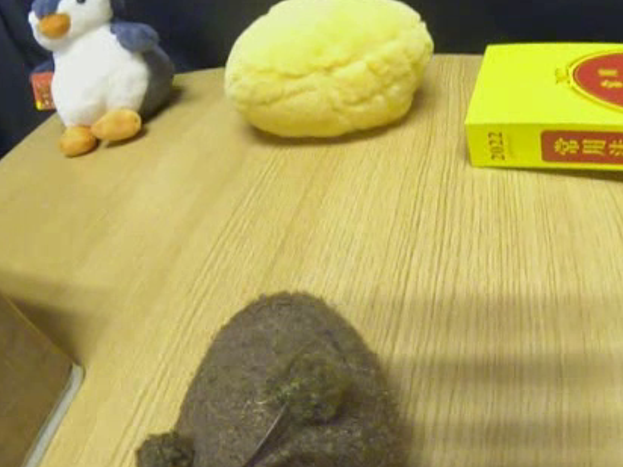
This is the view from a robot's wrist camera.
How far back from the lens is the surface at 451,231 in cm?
29 centimeters

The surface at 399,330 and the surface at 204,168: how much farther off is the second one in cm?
17 centimeters

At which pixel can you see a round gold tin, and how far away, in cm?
Not in frame

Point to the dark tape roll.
Can't see any dark tape roll

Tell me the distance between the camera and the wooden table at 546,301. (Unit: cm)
23 centimeters

